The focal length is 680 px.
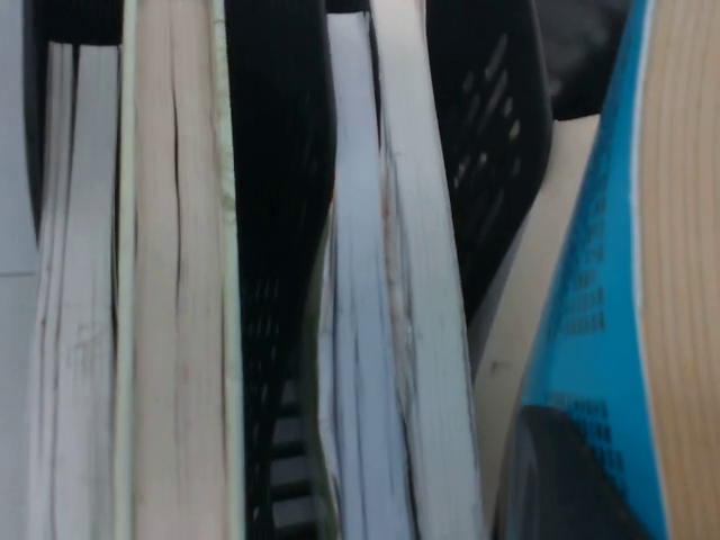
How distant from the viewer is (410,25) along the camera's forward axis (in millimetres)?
255

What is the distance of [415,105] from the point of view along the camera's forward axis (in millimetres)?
242

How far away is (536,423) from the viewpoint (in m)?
0.101

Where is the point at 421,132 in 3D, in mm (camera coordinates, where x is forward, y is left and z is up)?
(238, -23, 51)

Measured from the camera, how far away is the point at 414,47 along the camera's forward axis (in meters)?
0.251

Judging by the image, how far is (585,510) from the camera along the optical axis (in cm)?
7.7

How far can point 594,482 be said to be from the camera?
3.28 inches

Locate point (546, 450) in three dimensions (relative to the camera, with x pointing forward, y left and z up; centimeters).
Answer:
(9.2, -2.6, -2.3)

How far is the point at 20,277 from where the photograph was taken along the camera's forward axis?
1.434 feet

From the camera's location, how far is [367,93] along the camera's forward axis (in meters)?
0.244

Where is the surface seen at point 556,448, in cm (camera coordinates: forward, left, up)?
(9.2, -2.7, -2.3)

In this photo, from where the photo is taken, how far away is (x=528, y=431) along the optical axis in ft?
0.329
